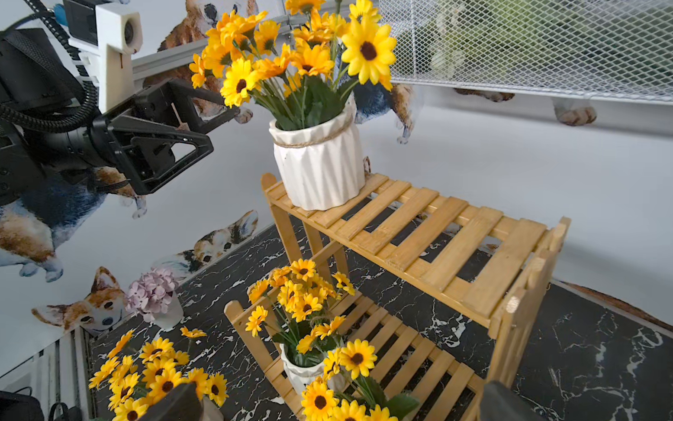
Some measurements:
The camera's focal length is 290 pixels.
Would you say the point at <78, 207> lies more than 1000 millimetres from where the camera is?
no
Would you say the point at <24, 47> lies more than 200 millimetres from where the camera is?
yes
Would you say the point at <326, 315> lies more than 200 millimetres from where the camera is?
yes
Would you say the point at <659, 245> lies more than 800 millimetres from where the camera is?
no
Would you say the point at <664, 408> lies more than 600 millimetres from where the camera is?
no
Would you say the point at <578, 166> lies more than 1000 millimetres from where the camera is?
no
